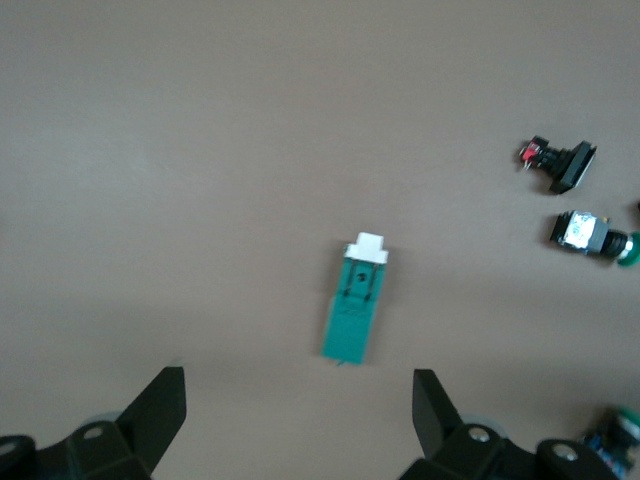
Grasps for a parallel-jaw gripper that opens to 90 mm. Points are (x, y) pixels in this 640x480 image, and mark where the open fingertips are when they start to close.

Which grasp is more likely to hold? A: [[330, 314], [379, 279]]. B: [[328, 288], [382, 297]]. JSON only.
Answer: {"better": "B", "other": "too_narrow"}

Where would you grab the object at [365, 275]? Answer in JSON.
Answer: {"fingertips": [[325, 290], [384, 303]]}

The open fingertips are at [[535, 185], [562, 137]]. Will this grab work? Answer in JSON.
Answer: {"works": true}

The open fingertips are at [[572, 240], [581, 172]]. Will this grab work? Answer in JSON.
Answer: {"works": false, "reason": "finger_hits_object"}

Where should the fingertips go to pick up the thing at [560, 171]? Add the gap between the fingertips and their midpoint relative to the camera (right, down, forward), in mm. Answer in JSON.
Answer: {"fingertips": [[532, 127], [566, 200]], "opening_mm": 88, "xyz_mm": [247, -88, 419]}

